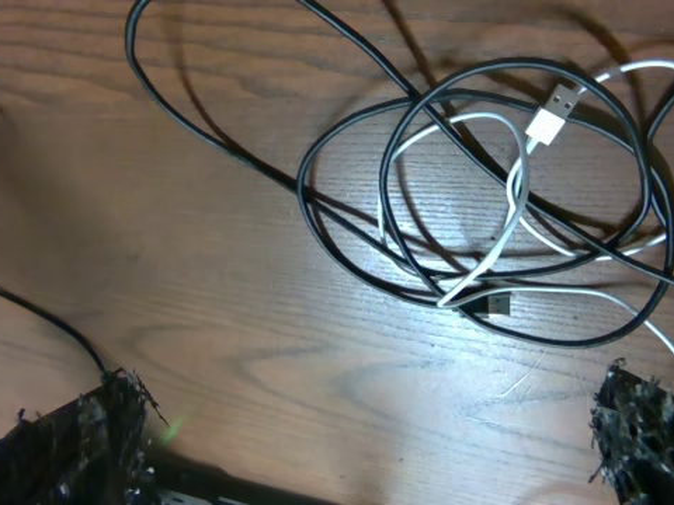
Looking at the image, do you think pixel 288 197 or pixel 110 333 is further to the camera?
pixel 110 333

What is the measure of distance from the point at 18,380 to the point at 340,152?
519 millimetres

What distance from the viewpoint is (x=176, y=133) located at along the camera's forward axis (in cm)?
30.5

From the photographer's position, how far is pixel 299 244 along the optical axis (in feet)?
1.025

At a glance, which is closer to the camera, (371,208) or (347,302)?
(371,208)

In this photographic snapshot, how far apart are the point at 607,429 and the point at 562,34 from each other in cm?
18.3

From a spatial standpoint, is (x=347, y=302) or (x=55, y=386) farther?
(x=55, y=386)

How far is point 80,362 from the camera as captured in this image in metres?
0.486

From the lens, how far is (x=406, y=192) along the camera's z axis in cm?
26.7

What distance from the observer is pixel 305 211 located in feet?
0.949

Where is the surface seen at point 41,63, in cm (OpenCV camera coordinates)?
(-20.0, -12.8, 31.6)

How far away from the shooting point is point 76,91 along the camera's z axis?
0.316 metres

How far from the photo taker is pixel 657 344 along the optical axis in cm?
25.5

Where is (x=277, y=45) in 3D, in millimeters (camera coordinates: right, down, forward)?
(-32, -114, 251)

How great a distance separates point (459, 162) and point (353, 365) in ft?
0.588

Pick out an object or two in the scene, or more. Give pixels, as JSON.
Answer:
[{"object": "white cable", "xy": [517, 197]}]

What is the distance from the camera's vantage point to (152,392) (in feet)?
1.526

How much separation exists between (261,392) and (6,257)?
0.275 metres
